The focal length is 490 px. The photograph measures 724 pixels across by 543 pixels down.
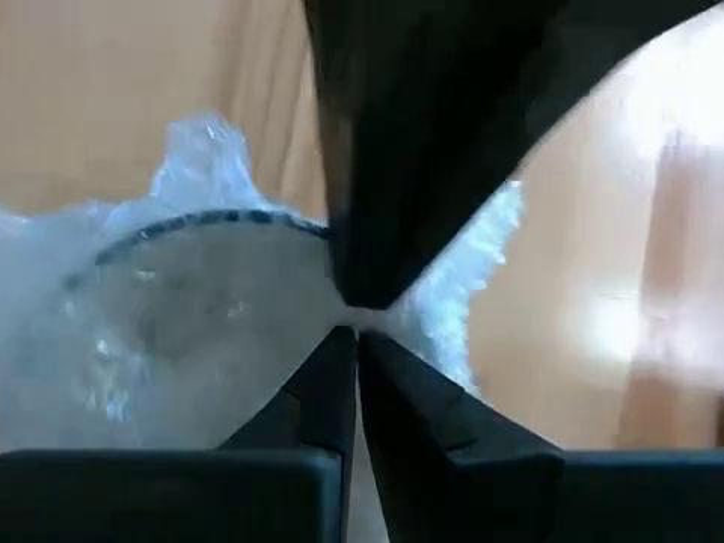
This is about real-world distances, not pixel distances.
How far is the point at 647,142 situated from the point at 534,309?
89 mm

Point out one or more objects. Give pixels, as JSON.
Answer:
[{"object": "wrap", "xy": [445, 308]}]

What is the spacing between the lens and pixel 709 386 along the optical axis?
235mm

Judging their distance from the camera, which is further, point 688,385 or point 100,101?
point 688,385

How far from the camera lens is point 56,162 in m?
0.15

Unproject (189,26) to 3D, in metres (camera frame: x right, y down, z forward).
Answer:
(-0.057, -0.081, 0.157)

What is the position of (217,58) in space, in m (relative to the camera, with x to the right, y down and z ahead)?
(-0.049, -0.072, 0.160)

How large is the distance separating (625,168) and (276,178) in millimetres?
148

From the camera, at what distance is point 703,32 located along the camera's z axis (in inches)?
8.80

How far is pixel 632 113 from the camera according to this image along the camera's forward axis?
21.4 cm

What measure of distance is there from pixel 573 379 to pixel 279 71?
0.557 feet

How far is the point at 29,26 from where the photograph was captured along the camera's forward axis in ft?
0.47

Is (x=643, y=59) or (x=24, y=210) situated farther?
(x=643, y=59)

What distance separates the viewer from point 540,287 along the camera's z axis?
20.4 cm

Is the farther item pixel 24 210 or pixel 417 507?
pixel 24 210

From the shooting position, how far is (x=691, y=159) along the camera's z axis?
225 millimetres

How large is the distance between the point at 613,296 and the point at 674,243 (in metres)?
0.04

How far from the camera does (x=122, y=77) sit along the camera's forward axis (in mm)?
151
